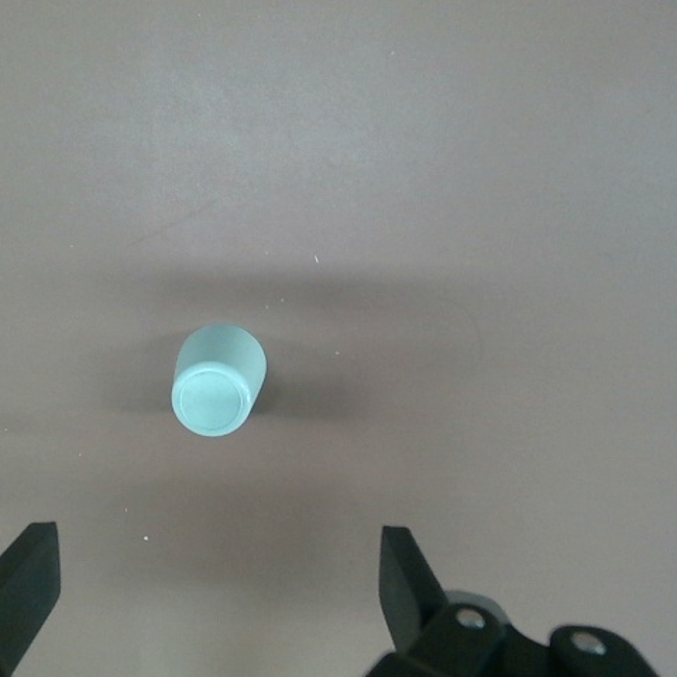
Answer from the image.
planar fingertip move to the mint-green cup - Left 1.5 centimetres and up 1.8 centimetres.
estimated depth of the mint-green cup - 38.4 centimetres.
